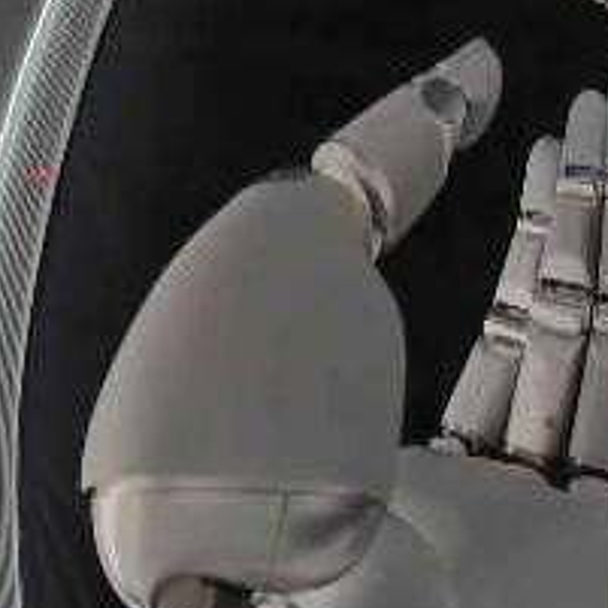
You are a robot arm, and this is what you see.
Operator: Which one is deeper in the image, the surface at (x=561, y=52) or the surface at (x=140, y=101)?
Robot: the surface at (x=140, y=101)
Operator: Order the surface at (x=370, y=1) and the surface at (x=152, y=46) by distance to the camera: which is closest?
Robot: the surface at (x=370, y=1)
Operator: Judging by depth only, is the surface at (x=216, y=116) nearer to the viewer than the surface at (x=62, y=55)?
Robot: yes
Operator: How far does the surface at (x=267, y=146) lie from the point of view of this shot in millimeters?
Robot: 878 millimeters
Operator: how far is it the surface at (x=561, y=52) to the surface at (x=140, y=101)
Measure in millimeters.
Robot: 1141 millimeters
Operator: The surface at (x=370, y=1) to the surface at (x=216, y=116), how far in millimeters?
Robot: 434 millimeters
